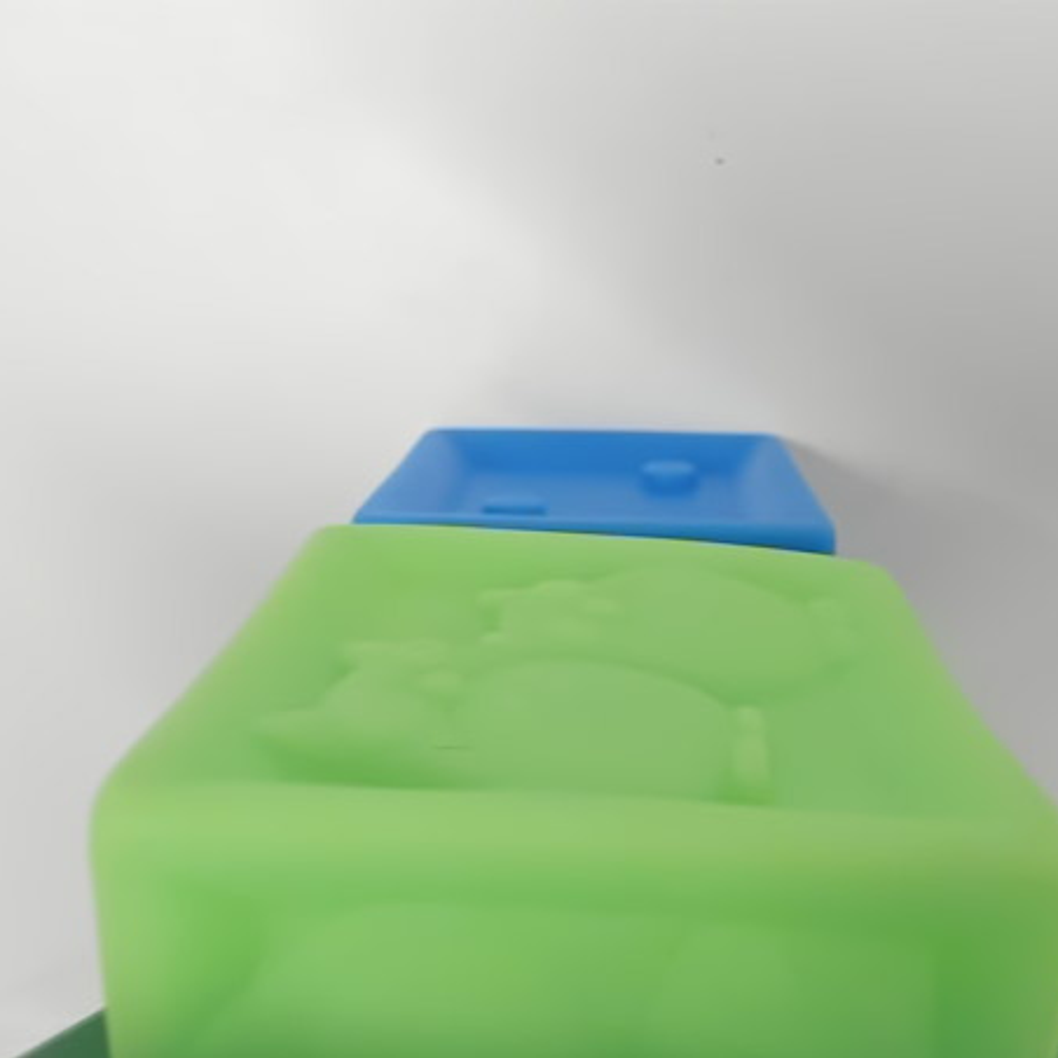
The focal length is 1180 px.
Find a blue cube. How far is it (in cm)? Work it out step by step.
Pixel: (595, 481)
Edges: (397, 468), (813, 494)
Apparent size = sqrt((813 - 397)**2 + (494 - 468)**2) = 417 px
Physical size ~ 5.3 cm
Distance = focal length * physical size / apparent size = 1180 * 5.3 / 417 = 15.0 cm
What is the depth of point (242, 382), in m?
0.17
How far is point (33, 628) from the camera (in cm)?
18.5
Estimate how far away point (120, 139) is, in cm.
16.6
